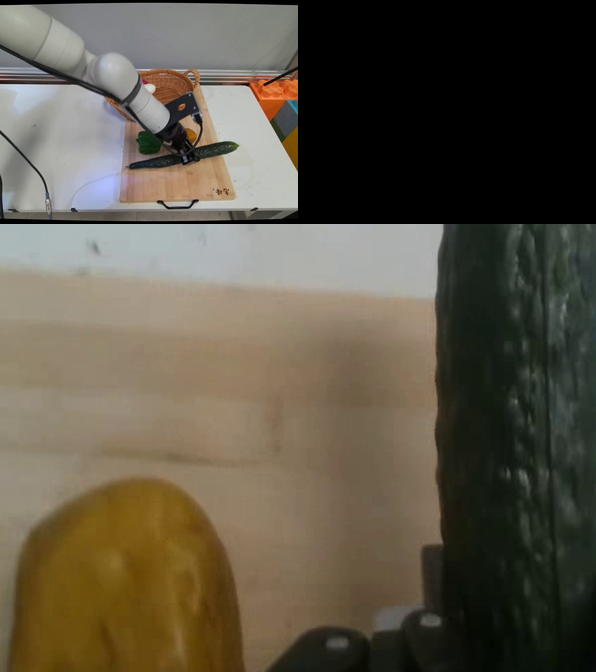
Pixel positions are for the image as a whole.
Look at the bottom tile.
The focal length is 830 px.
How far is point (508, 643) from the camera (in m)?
0.152
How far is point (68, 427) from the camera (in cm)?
27.9
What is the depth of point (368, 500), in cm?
27.6
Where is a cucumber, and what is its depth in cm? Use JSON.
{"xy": [523, 437], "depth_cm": 15.1}
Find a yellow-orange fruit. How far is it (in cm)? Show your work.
Position in the image: (124, 622)
Edges: (11, 629), (241, 629)
Size in the image = 241 - 11 = 230 px
Real size ≈ 5.9 cm
Distance = focal length × real size / size in the image = 830 × 5.9 / 230 = 21.3 cm
